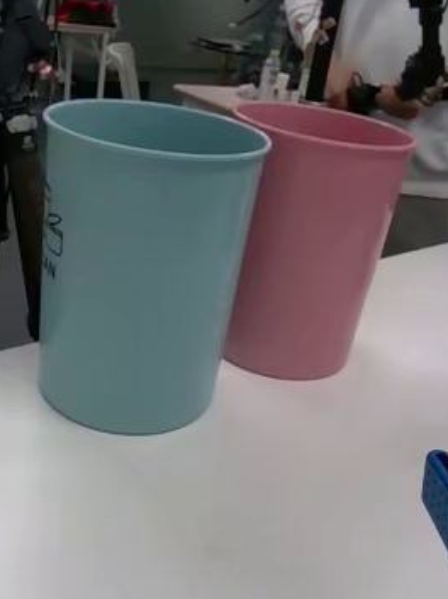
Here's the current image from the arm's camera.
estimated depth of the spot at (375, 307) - 76.8 cm
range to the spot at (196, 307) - 43.7 cm
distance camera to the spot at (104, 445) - 45.6 cm
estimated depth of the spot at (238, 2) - 547.0 cm
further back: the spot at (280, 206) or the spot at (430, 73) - the spot at (430, 73)
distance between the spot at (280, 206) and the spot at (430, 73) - 66.0 cm
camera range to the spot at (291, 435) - 51.1 cm
